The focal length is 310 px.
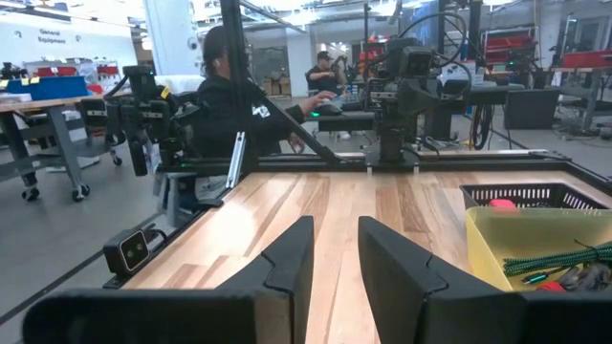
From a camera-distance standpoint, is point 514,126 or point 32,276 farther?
point 514,126

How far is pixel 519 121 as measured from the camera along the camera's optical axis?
4.11 meters

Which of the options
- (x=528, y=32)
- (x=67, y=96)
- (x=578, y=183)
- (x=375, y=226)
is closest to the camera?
(x=375, y=226)

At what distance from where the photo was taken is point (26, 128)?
2762 mm

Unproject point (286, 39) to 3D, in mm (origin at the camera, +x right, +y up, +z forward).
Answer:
(-274, 1798, 4147)

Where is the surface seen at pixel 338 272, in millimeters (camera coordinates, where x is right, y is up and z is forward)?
(40, -126, 396)

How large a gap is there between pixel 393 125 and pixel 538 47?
4.15m

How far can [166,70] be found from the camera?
10.024 ft

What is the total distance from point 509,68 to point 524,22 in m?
0.53

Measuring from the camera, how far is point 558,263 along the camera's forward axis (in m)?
0.34

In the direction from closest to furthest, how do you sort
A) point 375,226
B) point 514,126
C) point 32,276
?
point 375,226
point 32,276
point 514,126

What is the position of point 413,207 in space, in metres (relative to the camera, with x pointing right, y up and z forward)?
(0.191, -0.060, 0.557)

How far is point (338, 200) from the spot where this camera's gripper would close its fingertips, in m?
0.51

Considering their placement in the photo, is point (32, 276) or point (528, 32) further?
point (528, 32)

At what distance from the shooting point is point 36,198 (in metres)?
3.21

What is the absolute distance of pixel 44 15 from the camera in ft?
11.69

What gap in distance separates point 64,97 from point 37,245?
1226mm

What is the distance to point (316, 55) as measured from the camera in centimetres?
415.4

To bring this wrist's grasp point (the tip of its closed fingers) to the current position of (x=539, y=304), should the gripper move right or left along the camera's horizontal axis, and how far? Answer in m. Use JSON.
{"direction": "right", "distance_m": 0.016}

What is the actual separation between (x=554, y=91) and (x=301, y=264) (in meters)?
5.04

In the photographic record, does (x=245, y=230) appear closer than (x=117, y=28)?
Yes

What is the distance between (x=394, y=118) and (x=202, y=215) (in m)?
0.46

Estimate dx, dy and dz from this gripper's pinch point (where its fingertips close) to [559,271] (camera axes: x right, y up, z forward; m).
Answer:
(0.274, -0.092, 0.237)

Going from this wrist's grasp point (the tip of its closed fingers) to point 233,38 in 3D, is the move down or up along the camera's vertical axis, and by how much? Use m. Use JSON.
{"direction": "up", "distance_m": 0.337}

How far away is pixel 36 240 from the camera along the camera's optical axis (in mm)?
2336

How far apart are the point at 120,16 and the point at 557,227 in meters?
5.07

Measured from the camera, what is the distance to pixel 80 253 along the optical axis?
211.2 cm
